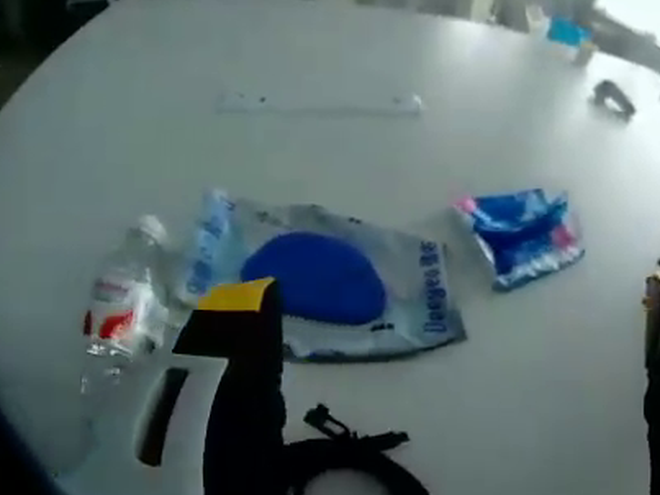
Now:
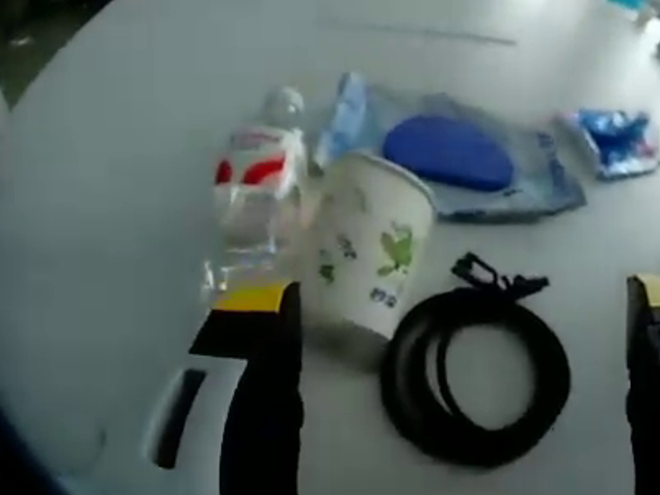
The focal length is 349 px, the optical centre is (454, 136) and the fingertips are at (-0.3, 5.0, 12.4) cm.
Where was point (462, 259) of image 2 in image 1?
[314, 410]
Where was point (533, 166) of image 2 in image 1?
[409, 290]
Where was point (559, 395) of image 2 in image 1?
out of view
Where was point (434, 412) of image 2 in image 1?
out of view
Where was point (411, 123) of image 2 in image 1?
[277, 244]
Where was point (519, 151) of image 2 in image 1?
[397, 269]
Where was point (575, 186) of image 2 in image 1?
[454, 316]
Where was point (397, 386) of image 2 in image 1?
out of view
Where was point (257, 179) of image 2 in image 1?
[110, 333]
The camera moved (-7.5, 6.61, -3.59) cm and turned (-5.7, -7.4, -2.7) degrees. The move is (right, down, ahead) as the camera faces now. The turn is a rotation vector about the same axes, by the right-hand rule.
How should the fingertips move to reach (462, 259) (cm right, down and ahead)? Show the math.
Match in image 1: (314, 410)
Lens distortion: too large to triangulate
Depth ≈ 20.6 cm
Right of the camera ≈ 0.5 cm
Down from the camera ≈ 7.6 cm
From the fingertips = (right, down, depth) - fingertips = (0.5, 7.6, 20.6) - (-0.3, 5.0, 12.4) = (0.8, 2.6, 8.2) cm
Would the fingertips close on that exact spot? no
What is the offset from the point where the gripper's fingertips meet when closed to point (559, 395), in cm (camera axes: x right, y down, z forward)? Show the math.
Match in image 1: out of view, so can't triangulate
Depth ≈ 15.4 cm
Right of the camera ≈ 6.1 cm
Down from the camera ≈ 15.0 cm
From the fingertips = (right, down, depth) - fingertips = (6.1, 15.0, 15.4) - (-0.3, 5.0, 12.4) = (6.4, 10.0, 3.0) cm
Would the fingertips close on that exact spot? no
